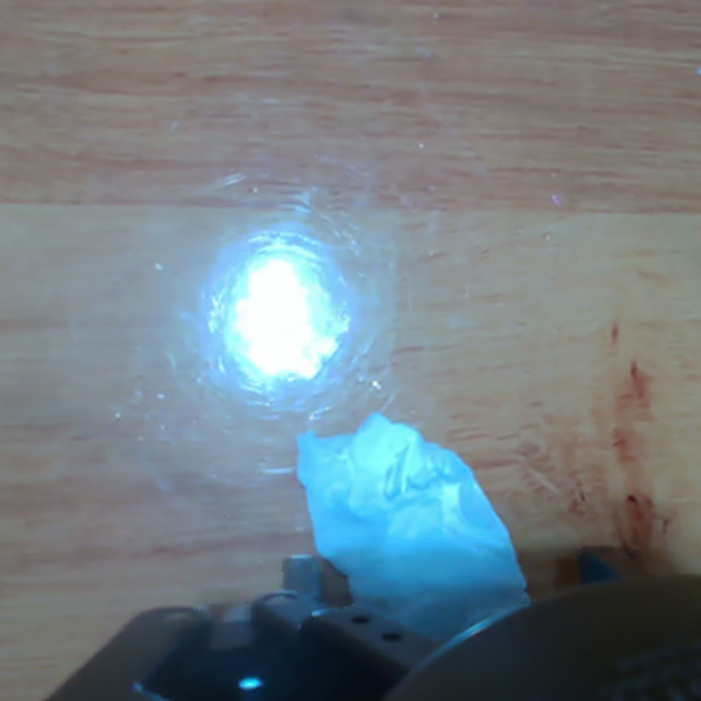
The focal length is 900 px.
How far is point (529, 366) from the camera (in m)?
0.238
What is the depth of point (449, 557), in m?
0.218
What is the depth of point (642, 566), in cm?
23.4
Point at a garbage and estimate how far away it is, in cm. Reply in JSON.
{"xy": [410, 521], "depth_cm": 22.0}
